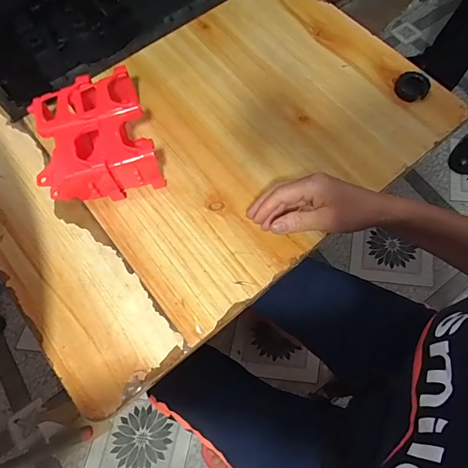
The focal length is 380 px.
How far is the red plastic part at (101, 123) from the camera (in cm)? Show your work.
Edges: (79, 76), (117, 200)
Real size ≈ 17.0 cm
Size in pixels = sqrt((117 - 79)^2 + (200 - 76)^2) = 130 px
Distance from the camera = focal length * real size / size in pixels = 380 * 17.0 / 130 = 49.7 cm
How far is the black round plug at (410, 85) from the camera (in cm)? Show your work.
Edges: (393, 86), (431, 86)
Real size ≈ 5.6 cm
Size in pixels = 431 - 393 = 38 px
Distance from the camera = focal length * real size / size in pixels = 380 * 5.6 / 38 = 56.0 cm
